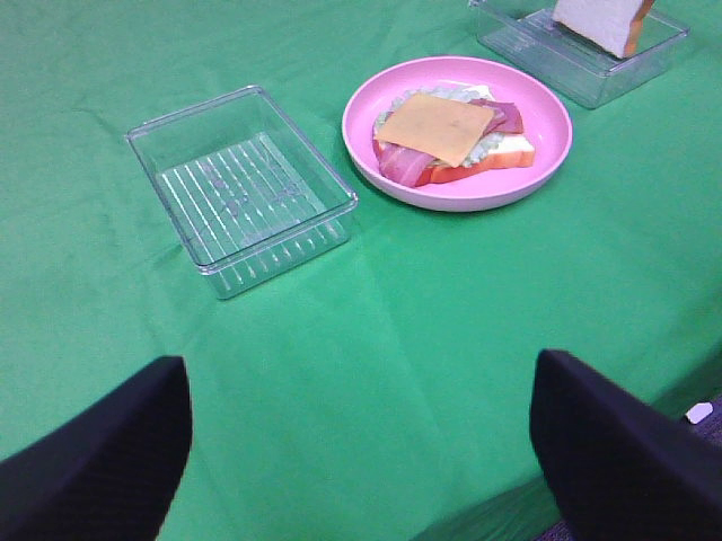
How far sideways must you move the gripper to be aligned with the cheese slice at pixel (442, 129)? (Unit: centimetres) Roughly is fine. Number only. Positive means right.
8

